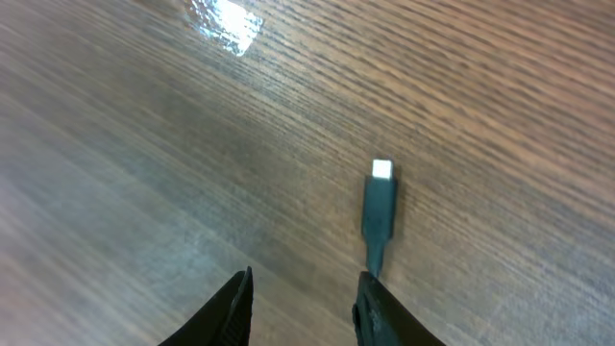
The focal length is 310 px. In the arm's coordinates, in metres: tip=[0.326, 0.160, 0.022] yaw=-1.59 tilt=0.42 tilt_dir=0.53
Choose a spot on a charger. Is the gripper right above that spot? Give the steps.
Charger: at (379, 208)
Where the gripper would land: (323, 250)
Offset right in the image: about 0.023 m
Offset up in the image: about 0.019 m
Image right, in the arm's axes = (cos(yaw), sin(yaw)) = (cos(-1.59), sin(-1.59)) = (-0.019, -1.000)
Image up, in the arm's axes = (-sin(yaw), cos(yaw)) = (1.000, -0.019)
Move = offset right * image right + offset up * image up = 0.023 * (-0.019, -1.000) + 0.019 * (1.000, -0.019) = (0.019, -0.023) m
Goal = tip + move = (0.326, 0.160) + (0.019, -0.023) = (0.345, 0.137) m
Distance to move = sqrt(0.019^2 + (-0.023)^2) = 0.030 m
Lined up (within 0.02 m)? 0.030 >= 0.02, so no
